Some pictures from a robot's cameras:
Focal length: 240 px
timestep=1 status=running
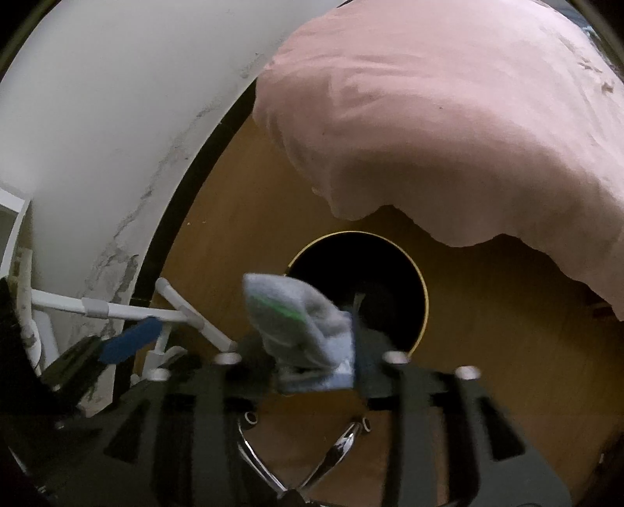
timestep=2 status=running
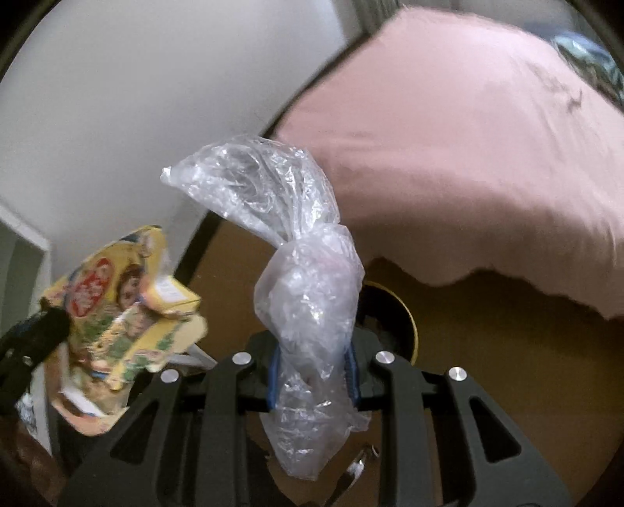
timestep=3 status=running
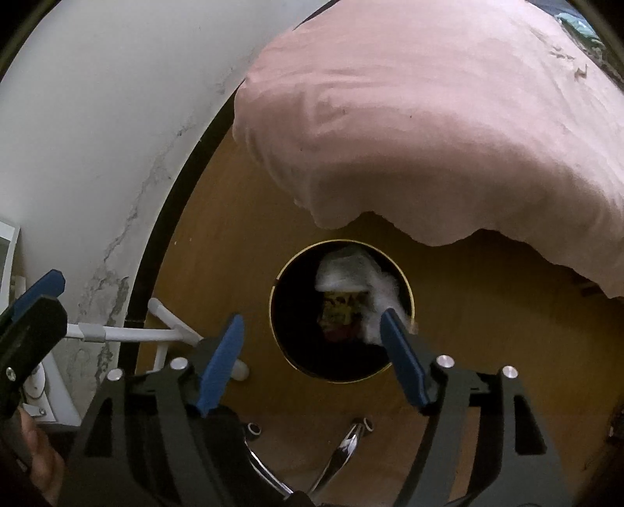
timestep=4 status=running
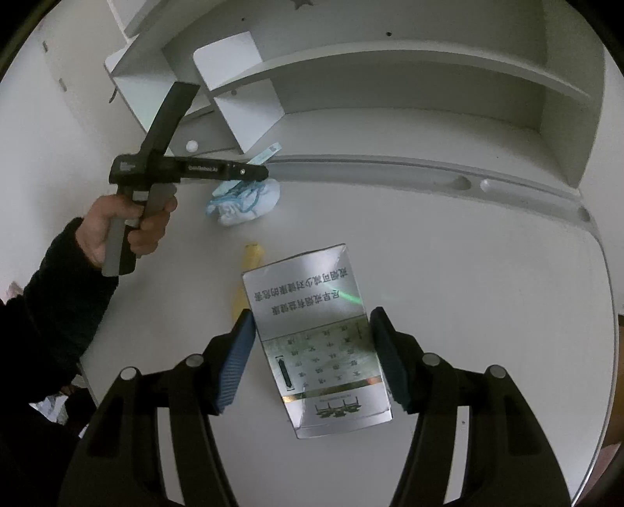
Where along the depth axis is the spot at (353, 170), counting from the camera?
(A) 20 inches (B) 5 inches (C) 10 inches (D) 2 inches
(C) 10 inches
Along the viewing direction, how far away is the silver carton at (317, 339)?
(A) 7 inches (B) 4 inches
(B) 4 inches
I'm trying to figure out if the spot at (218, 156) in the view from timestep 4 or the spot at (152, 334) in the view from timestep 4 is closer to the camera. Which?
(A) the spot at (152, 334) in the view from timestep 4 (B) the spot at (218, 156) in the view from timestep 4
(A) the spot at (152, 334) in the view from timestep 4
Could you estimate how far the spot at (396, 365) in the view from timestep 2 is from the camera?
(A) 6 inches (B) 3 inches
(B) 3 inches
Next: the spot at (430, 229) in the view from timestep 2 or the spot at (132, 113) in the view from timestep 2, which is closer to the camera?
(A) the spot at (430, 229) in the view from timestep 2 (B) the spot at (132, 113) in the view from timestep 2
(A) the spot at (430, 229) in the view from timestep 2
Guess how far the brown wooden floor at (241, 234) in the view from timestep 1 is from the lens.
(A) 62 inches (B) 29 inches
(B) 29 inches
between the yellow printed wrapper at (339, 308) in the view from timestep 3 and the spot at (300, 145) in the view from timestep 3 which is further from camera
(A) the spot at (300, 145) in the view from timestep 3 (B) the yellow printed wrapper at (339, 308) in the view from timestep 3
(B) the yellow printed wrapper at (339, 308) in the view from timestep 3
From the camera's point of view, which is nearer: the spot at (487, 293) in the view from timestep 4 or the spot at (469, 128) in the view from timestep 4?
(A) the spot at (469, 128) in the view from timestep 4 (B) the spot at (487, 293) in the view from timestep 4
(B) the spot at (487, 293) in the view from timestep 4
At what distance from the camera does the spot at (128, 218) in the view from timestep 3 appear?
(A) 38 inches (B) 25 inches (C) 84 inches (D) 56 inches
(B) 25 inches
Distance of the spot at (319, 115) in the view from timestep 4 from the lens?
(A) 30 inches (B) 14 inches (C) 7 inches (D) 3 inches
(B) 14 inches
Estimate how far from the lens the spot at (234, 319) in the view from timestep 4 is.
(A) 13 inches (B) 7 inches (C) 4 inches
(B) 7 inches
